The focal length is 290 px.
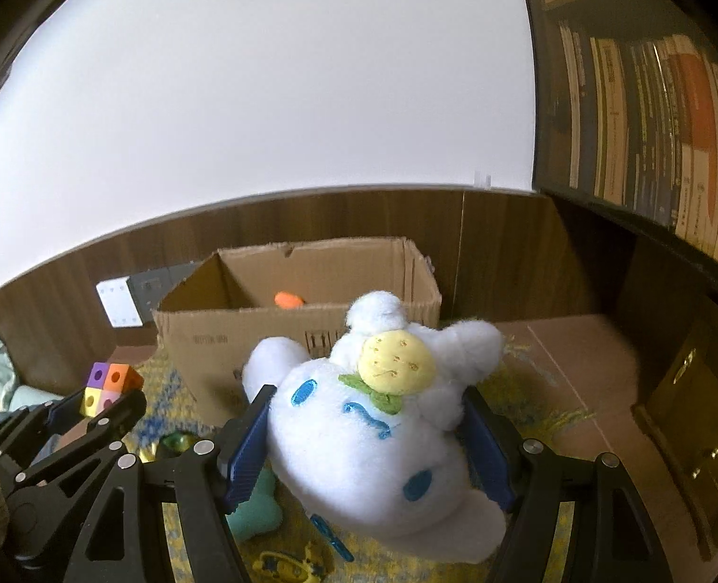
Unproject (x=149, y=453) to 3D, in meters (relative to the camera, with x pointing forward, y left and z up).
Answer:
(0.197, 0.207, -0.153)

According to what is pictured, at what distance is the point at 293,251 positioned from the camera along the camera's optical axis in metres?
0.324

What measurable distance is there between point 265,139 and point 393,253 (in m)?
0.226

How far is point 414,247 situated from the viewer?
29.1cm

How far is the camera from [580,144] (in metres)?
0.288

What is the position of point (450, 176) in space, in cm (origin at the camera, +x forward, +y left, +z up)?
(36.9, -12.5, 16.1)

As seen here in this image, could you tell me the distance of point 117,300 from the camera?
1.188ft

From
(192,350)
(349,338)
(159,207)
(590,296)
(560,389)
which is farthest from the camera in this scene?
(590,296)

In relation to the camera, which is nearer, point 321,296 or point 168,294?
point 168,294

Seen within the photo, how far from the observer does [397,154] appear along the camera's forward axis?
13.90 inches

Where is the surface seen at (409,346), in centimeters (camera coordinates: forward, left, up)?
(9.8, -1.7, -1.9)

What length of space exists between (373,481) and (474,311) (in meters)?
0.390

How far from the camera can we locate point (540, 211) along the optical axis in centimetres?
34.7

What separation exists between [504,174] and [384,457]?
0.423 metres

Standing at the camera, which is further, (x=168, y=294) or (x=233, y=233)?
(x=233, y=233)

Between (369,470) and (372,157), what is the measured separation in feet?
1.188

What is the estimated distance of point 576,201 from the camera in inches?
11.48

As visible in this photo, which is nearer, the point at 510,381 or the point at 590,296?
the point at 510,381

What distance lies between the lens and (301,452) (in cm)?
8.1

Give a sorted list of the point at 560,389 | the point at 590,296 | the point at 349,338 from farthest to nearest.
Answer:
the point at 590,296 → the point at 560,389 → the point at 349,338

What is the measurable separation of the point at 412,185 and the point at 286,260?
0.182 metres

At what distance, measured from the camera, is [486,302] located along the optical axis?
1.355 feet

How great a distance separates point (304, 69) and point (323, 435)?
15.58 inches
